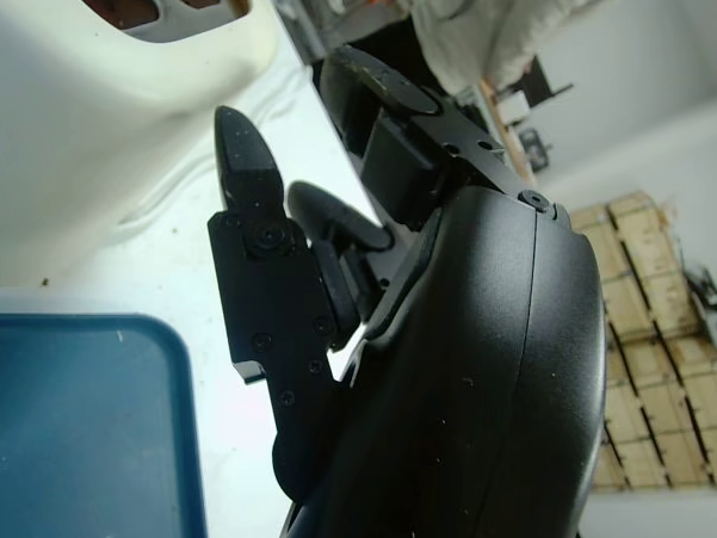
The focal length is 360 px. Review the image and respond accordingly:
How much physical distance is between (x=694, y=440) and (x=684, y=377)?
50.9cm

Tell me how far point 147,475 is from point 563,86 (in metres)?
4.405

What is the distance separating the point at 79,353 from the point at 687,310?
4.023 metres

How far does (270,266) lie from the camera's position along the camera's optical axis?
0.080 metres

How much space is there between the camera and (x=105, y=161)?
11.3 centimetres

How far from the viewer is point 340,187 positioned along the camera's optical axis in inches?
20.26

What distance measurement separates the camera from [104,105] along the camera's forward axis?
8.9cm

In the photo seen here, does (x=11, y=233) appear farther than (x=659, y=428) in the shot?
No

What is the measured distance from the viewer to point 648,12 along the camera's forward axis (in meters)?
3.142

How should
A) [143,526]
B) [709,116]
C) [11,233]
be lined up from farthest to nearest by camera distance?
[709,116]
[143,526]
[11,233]

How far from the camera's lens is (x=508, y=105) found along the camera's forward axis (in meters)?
3.415

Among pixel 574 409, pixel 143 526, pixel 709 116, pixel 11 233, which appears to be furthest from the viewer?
pixel 709 116

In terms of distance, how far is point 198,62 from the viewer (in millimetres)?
109

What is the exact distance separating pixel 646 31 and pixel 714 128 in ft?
3.440

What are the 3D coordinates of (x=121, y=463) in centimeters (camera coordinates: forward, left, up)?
(18.6, 12.6, -10.3)

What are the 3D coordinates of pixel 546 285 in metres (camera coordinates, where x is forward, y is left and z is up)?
(0.072, -0.037, -0.003)

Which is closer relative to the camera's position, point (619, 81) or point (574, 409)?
point (574, 409)

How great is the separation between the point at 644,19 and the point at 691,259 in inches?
84.84

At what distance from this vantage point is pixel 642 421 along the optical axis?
10.198 feet

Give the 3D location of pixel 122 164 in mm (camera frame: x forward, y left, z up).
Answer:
(121, 80, 36)

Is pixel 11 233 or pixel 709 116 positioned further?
pixel 709 116

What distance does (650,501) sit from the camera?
3.029 m

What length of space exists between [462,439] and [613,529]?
4512mm
